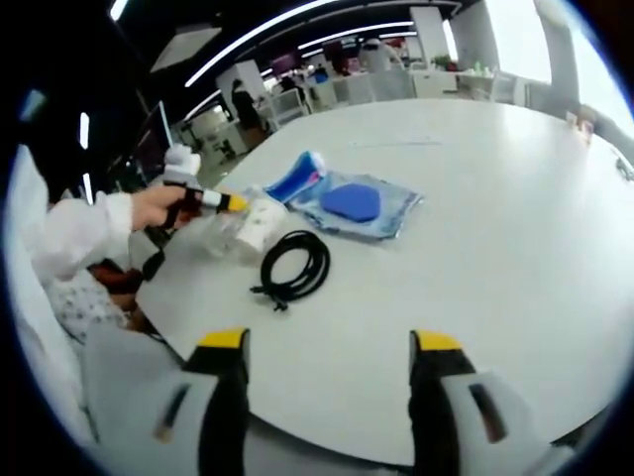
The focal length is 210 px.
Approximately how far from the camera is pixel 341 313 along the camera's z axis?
216 mm

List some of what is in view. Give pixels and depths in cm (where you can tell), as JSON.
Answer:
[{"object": "white cup", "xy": [260, 225], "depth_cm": 29.7}, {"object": "coiled black cable", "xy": [294, 265]}, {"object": "white sleeve", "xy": [79, 233]}, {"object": "blue packet", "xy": [297, 178], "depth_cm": 38.4}, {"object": "bag", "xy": [352, 203], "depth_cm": 32.0}, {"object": "bottle", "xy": [220, 233]}]

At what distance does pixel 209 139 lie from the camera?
13.958 ft

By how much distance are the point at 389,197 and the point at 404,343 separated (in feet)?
0.699

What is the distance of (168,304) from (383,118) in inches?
32.88

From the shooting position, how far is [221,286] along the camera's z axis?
305 millimetres

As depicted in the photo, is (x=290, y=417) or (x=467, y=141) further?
(x=467, y=141)

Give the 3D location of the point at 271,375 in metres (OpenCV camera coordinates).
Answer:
(-0.059, 0.146, 0.186)

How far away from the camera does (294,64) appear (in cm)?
245.0

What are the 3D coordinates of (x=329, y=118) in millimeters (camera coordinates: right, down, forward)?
(13, -562, 834)

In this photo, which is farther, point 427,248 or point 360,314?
point 427,248

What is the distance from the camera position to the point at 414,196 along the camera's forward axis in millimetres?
278

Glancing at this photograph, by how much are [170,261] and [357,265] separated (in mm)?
479

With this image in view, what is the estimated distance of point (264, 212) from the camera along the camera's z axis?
1.000 feet

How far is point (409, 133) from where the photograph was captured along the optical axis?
48.2cm

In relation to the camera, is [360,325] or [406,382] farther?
[360,325]

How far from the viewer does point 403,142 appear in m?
0.450

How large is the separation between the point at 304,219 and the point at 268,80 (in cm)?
577.3
